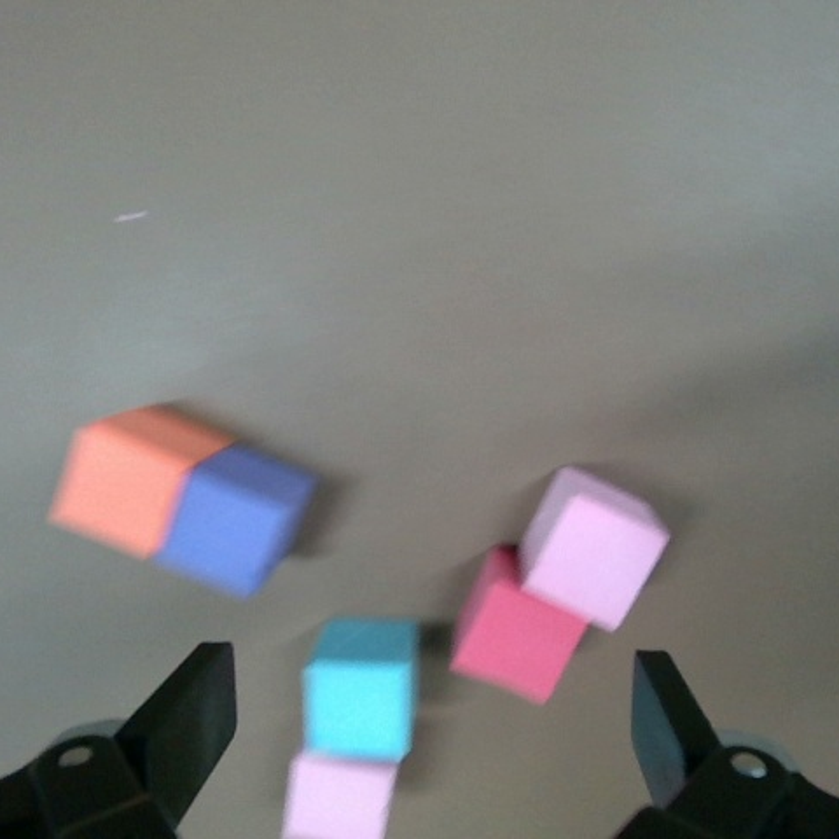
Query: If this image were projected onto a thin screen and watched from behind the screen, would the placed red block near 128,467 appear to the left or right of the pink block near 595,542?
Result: Right
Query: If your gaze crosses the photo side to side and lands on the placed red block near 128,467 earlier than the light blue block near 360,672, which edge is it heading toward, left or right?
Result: Right
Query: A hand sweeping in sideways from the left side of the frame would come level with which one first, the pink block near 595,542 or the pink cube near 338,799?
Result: The pink cube
